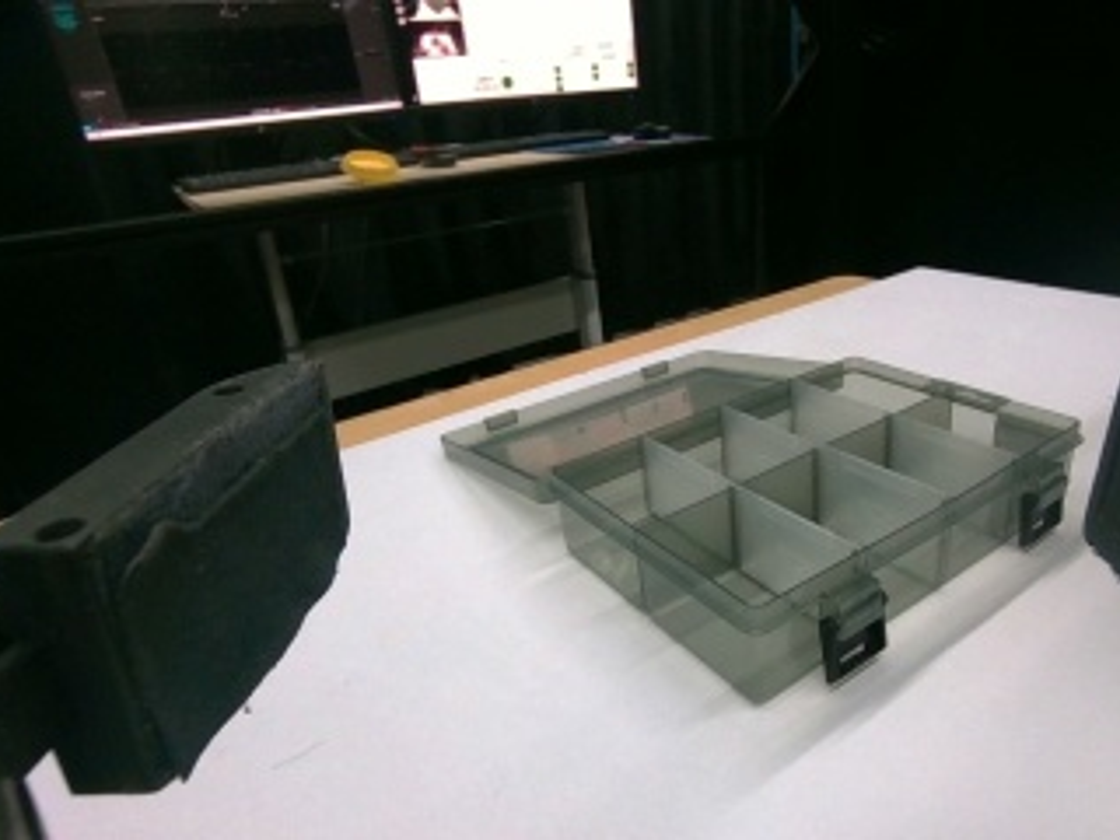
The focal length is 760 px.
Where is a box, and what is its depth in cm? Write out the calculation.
Position in the image: (726, 530)
Edge pixels: (596, 571), (1068, 417)
Apparent size = sqrt((1068 - 596)**2 + (571 - 417)**2) = 496 px
Actual size ~ 21.6 cm
Depth = focal length * actual size / apparent size = 760 * 21.6 / 496 = 33.1 cm
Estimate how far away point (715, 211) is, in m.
2.219
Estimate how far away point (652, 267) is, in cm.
217.3
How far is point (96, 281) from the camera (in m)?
1.652
